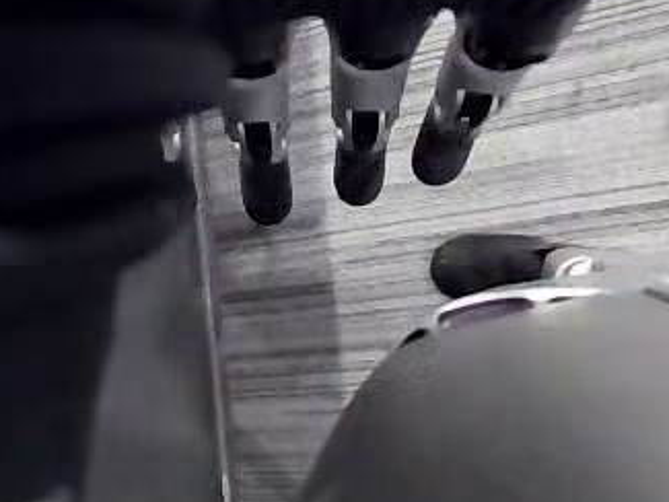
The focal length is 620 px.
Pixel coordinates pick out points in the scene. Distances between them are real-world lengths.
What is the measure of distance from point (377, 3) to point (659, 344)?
98mm

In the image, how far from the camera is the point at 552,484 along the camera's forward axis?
0.341ft

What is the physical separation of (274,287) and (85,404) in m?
0.660

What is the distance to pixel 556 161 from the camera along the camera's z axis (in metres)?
0.653

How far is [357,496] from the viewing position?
0.117 metres

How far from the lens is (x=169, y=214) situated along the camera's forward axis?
0.224 ft

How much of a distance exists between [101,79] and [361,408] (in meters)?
0.117

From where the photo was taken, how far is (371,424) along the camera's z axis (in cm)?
14.0

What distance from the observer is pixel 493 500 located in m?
0.104

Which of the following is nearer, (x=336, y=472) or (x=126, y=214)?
(x=126, y=214)

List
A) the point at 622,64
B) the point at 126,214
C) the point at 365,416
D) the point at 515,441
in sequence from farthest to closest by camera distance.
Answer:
the point at 622,64, the point at 365,416, the point at 515,441, the point at 126,214

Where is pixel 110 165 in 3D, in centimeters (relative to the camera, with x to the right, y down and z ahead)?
(-2.2, -0.8, 6.1)

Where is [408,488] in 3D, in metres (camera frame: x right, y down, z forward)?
(0.014, 0.044, 0.113)

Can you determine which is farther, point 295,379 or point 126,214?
point 295,379

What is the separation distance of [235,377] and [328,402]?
111mm

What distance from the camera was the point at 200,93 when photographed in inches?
2.61

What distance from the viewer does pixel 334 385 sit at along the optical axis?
26.12 inches

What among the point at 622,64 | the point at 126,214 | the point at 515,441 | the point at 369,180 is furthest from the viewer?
the point at 622,64

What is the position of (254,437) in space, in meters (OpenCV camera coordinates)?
(-0.091, 0.212, 0.684)

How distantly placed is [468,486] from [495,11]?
0.077 m

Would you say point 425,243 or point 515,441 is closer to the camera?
point 515,441

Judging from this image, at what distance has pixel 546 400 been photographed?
12.4 centimetres

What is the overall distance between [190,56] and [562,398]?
3.84 inches
